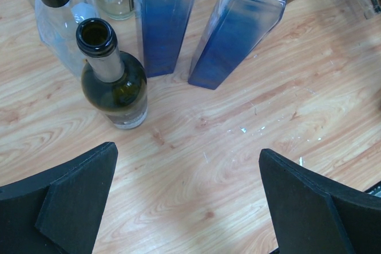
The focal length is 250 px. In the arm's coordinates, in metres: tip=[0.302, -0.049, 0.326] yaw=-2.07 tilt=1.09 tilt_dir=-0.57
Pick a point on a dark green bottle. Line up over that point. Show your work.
Dark green bottle: at (113, 84)
Going straight down, the gripper lands at: (165, 165)
Offset right in the image ≈ -0.064 m
Offset up in the image ≈ 0.072 m
Image right, in the arm's axes = (cos(yaw), sin(yaw)) = (cos(-2.07), sin(-2.07)) = (-0.479, -0.878)
Image up, in the arm's axes = (-sin(yaw), cos(yaw)) = (0.878, -0.479)
Move = offset right × image right + offset up × image up = -0.064 × (-0.479, -0.878) + 0.072 × (0.878, -0.479) = (0.094, 0.022) m
Target = tip + move = (0.302, -0.049) + (0.094, 0.022) = (0.396, -0.027) m
Distance to move = √(0.094² + 0.022²) = 0.097 m
Lined up to begin with (within 0.02 m)? 0.097 ≥ 0.02, so no
